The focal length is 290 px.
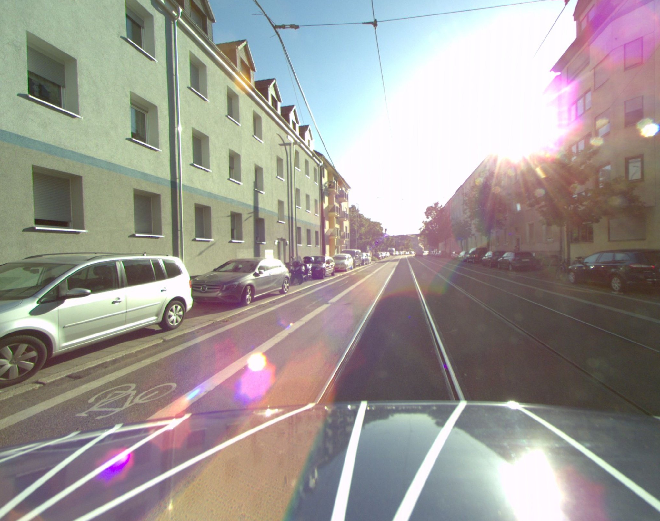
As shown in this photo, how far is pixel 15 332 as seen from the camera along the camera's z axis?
167 inches

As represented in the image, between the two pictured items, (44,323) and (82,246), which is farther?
(82,246)

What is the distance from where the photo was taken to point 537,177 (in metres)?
13.6

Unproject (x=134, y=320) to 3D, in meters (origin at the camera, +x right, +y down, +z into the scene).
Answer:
(-3.50, 1.10, 5.89)

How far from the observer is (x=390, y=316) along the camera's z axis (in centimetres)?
754

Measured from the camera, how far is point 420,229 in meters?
74.9

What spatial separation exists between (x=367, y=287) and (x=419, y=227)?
64.5 metres

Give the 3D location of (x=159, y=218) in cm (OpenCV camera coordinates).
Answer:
(-583, -149, 1108)

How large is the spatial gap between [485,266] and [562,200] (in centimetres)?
1359

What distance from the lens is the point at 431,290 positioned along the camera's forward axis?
11.7m

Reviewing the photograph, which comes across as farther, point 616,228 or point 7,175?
point 616,228

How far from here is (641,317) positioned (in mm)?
6092

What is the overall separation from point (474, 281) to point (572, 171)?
6735mm

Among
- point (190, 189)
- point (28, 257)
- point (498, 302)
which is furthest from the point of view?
point (190, 189)

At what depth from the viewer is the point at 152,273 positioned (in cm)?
651

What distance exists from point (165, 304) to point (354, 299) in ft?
19.2

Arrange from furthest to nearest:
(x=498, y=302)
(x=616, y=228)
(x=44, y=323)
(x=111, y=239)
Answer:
(x=616, y=228)
(x=111, y=239)
(x=498, y=302)
(x=44, y=323)

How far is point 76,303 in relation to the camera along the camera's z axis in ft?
15.7

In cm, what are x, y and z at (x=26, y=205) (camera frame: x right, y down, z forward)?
(-673, -125, 752)

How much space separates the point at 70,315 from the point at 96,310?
35 cm

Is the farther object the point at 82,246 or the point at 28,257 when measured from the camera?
the point at 82,246

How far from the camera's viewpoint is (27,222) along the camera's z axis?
24.7 feet

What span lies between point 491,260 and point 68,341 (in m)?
26.5
